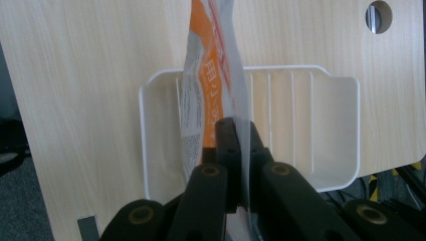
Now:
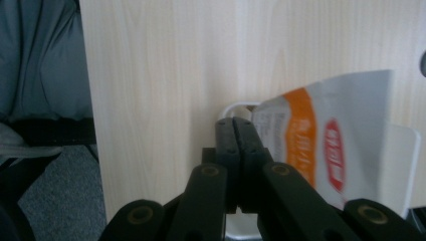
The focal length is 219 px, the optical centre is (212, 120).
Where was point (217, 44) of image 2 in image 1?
[144, 17]
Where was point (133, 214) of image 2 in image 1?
on the gripper
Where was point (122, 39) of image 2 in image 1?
[37, 20]
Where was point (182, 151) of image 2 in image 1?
[122, 133]
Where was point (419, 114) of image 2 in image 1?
[375, 71]
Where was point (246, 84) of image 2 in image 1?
[182, 56]
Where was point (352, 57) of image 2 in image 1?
[293, 17]
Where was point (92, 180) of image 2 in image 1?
hidden
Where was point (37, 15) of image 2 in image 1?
out of view
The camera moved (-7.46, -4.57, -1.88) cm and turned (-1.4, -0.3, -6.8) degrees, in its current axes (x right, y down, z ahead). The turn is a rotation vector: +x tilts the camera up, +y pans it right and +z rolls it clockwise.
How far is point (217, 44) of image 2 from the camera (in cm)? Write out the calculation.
In image 1: (144, 17)
Lens distortion: small
Without the rotation = (144, 17) rotated by (1.4, 0.3, 6.8) degrees = (158, 3)
Parallax in x = 158 - 217 = -59 px
Pixels from centre = 158 - 212 = -54 px
Depth = (focal length * move right - pixels from centre * move ahead) / parallax = (219 * (-7.46) - (-54) * (-1.88)) / (-59) = (-1633.74 - 101.52) / (-59) = -1735.26 / (-59) = 29.4 cm
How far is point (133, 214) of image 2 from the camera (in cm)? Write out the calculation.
In image 1: it moves with the camera, so can't triangulate
Depth by eye ~ 5.6 cm
